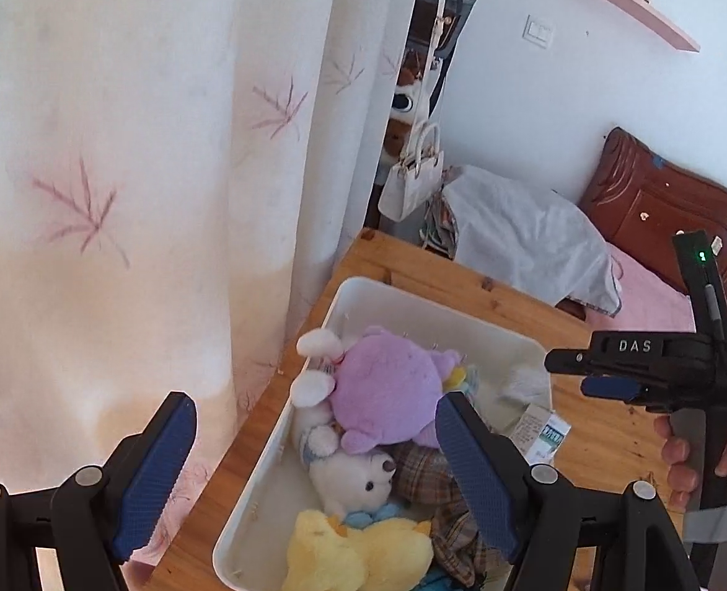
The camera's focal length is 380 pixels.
distance from camera to pixel (x=383, y=252)? In centimetres, please. A rough figure will do.
56
What's the camera's distance to pixel (x=180, y=297)? In centimetres, please. A rough figure will do.
18
Quick one: pixel (x=495, y=244) or pixel (x=270, y=404), which is farther out from the camera?
pixel (x=495, y=244)
Judging from the image, how far is pixel (x=270, y=404) from pixel (x=495, y=244)? In centimetres, please. A rough figure will do.
64
Is pixel (x=395, y=301) at less than 60 centimeters from the camera? Reply YES or NO.
YES
Is pixel (x=380, y=361) farther from the camera than pixel (x=467, y=130), or is it the other way around?
pixel (x=467, y=130)
